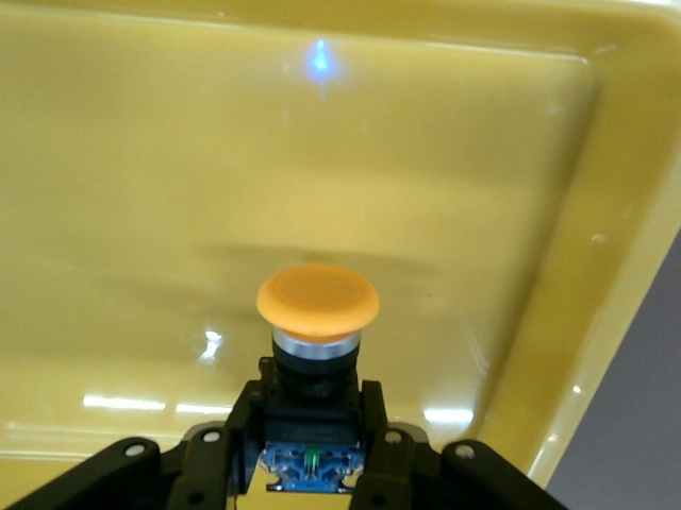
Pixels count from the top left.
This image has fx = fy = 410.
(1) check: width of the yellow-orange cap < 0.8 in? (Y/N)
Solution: N.
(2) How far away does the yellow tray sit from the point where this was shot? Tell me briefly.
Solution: 5.7 in, roughly.
